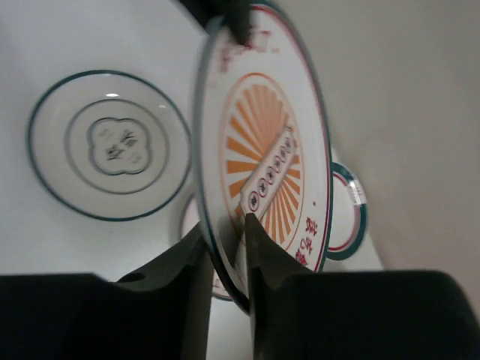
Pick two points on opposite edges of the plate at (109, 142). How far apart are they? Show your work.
True size ≈ 18.2 cm
Opposite edges: (108, 70), (108, 220)
Apparent size = 220 - 70 = 150 px
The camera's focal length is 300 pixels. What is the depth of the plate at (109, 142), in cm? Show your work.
Depth = focal length · true size / apparent size = 300 · 18.2 / 150 = 36.4 cm
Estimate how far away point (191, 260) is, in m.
0.088
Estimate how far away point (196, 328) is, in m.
0.087
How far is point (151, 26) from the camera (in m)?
0.403
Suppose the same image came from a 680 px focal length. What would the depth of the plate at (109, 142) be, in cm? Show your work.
Depth = focal length · true size / apparent size = 680 · 18.2 / 150 = 82.5 cm
